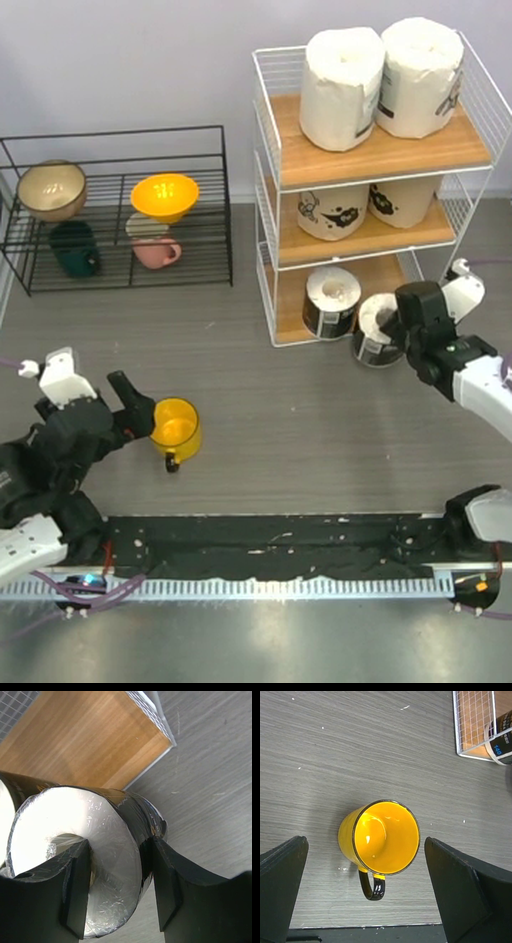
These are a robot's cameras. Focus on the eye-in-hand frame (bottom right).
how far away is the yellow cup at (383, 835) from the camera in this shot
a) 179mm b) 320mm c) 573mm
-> b) 320mm
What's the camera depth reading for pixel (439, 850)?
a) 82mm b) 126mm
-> b) 126mm
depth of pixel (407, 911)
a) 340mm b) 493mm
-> a) 340mm
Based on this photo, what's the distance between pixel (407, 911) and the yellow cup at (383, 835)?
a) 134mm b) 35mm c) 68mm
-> a) 134mm
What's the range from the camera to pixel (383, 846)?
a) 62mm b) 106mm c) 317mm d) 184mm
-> c) 317mm
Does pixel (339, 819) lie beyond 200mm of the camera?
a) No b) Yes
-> b) Yes
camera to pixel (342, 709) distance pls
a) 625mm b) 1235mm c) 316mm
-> c) 316mm
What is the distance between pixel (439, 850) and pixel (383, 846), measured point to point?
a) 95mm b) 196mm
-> b) 196mm
